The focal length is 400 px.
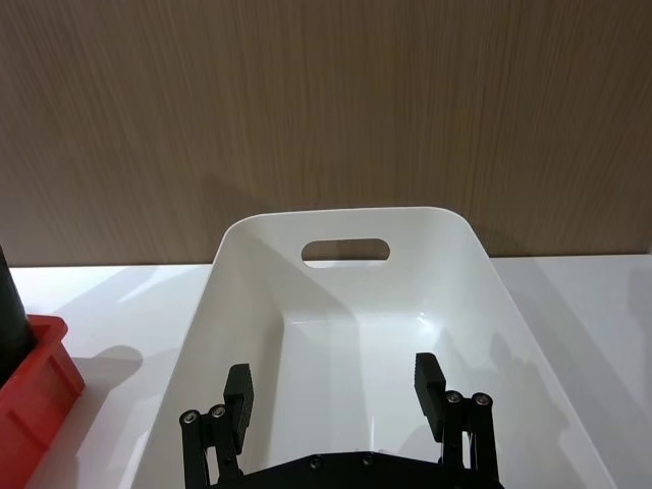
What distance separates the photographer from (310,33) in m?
0.34

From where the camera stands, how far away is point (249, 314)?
348mm

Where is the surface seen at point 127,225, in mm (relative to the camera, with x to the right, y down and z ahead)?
(-228, -22, 464)

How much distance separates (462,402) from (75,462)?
301 mm

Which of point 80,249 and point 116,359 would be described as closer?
point 116,359

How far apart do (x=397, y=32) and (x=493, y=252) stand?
0.855 ft

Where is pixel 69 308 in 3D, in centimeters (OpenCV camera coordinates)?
(-28.2, 7.0, 44.0)

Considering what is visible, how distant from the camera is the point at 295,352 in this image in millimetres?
364

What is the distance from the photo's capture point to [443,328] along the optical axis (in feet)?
1.17

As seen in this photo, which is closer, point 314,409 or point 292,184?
point 314,409

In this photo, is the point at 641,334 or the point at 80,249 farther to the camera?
the point at 80,249

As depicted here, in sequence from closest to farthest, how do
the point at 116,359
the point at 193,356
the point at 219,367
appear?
1. the point at 193,356
2. the point at 219,367
3. the point at 116,359

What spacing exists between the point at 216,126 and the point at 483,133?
0.841 feet

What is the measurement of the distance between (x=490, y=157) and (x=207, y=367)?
0.32 meters

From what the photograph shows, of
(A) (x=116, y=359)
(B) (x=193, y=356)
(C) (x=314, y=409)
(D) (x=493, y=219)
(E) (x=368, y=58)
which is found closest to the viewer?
(B) (x=193, y=356)

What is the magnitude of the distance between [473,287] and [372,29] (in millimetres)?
226

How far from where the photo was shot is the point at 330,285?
38.0 centimetres

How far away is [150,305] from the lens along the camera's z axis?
436 millimetres

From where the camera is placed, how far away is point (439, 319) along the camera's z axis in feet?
1.19

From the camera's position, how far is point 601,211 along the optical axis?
1.377 feet

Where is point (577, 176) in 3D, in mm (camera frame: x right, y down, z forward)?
(253, -68, 398)

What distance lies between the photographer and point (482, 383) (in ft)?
0.92

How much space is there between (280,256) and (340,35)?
19.6cm
